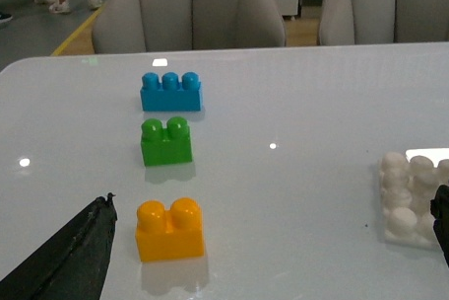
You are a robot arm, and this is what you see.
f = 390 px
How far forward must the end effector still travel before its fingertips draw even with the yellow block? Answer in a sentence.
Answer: Along the gripper's pointing direction, the yellow block lies ahead of the fingertips by 7.3 inches.
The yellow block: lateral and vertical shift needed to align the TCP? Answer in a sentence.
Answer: The horizontal and vertical correction to target the yellow block is 2.5 inches left and 8.4 inches down.
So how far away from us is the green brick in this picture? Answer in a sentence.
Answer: The green brick lies at roughly 19.8 inches from the camera.
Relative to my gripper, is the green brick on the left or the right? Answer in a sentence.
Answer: Aligning the TCP with the green brick requires a shift to the left.
